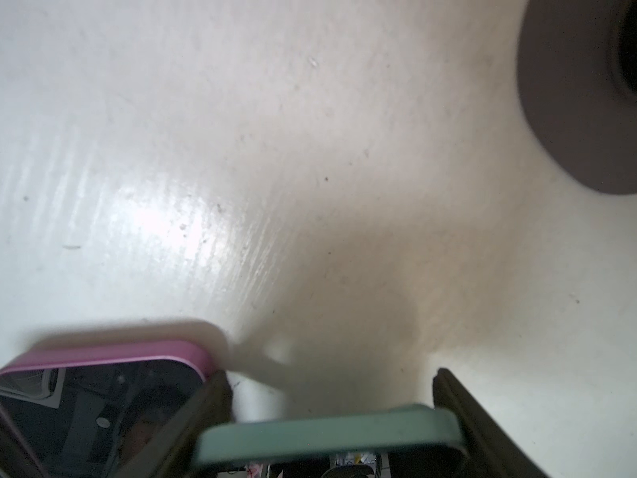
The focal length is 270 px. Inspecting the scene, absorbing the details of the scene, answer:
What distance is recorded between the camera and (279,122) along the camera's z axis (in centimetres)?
7.6

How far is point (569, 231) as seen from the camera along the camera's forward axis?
3.63 inches

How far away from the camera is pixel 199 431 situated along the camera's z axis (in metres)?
0.076

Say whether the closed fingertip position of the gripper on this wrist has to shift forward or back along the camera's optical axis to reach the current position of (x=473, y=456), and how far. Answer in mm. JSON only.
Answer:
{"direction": "back", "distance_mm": 26}

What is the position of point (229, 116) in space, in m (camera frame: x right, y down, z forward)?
(-0.025, -0.032, 0.075)

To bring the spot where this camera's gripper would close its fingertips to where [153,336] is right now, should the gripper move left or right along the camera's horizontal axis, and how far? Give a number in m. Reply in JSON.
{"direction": "left", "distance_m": 0.062}

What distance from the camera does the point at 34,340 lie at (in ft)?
0.313

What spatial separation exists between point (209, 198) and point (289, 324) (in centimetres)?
4.9

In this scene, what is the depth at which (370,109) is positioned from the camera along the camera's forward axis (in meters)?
0.077

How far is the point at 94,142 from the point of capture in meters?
0.076

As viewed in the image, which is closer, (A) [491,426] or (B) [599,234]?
(A) [491,426]

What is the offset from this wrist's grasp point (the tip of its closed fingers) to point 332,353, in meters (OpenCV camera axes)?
(0.002, -0.008, 0.008)

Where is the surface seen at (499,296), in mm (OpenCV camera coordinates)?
(69, 20, 99)

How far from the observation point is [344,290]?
9.5 cm

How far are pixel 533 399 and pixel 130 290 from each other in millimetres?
168

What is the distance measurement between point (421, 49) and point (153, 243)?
0.313 feet

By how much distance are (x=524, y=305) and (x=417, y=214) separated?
58 millimetres

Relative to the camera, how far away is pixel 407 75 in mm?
74

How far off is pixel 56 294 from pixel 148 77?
0.236 feet

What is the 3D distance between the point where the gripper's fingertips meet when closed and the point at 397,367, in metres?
0.031

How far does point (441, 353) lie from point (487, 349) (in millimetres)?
19

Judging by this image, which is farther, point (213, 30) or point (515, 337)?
point (515, 337)

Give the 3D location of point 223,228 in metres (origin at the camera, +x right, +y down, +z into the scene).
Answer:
(-0.030, -0.003, 0.086)

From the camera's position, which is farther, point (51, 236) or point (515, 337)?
point (515, 337)

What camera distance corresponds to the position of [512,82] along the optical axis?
7.6 centimetres
